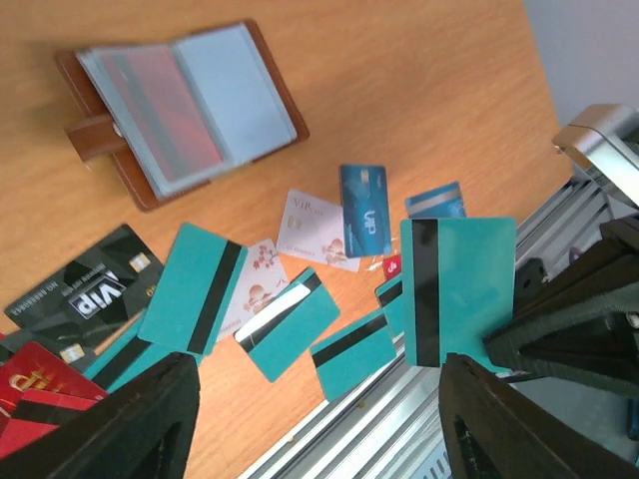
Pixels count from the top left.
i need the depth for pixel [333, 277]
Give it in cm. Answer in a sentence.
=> Measured from the camera, pixel [333, 277] is 34.6 centimeters away.
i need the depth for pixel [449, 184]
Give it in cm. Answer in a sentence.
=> Measured from the camera, pixel [449, 184] is 42.5 centimeters away.
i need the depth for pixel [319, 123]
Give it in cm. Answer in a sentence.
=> Measured from the camera, pixel [319, 123] is 34.2 centimeters away.
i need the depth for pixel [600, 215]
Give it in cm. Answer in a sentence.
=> Measured from the camera, pixel [600, 215] is 59.6 centimeters away.
